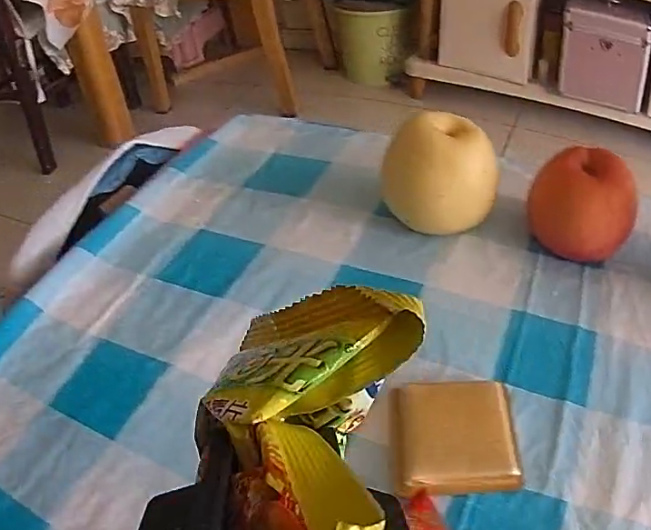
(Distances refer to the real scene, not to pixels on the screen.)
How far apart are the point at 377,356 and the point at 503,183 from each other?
343 mm

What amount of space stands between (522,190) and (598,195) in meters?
0.100

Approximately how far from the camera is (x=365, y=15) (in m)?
1.445

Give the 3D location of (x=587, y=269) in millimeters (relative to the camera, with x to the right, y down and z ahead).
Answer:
(175, 1, 344)

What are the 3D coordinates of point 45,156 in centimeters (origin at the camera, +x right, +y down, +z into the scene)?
(-76.1, -31.0, 138.5)

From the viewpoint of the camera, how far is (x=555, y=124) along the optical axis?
53.67 inches

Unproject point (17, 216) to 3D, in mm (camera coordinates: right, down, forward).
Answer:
(-787, -136, 1284)

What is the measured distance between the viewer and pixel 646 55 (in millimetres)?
1087

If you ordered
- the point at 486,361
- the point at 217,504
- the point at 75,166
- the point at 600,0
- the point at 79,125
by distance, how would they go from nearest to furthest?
the point at 217,504, the point at 486,361, the point at 600,0, the point at 75,166, the point at 79,125

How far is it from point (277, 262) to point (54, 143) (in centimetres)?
148.3

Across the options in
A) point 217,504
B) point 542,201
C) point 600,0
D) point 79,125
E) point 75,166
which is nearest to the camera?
point 217,504

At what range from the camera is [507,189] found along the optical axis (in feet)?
1.353

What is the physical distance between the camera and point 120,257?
38.2 centimetres

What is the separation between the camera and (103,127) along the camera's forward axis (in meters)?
1.439

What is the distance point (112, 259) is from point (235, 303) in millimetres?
109

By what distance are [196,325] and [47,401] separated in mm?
101

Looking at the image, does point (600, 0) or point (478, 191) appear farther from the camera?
point (600, 0)

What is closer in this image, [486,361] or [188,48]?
[486,361]

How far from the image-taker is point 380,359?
0.112m

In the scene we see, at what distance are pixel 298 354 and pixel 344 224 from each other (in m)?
0.284

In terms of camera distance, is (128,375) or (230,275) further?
(230,275)

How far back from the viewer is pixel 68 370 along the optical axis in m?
0.307

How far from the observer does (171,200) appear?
1.422ft
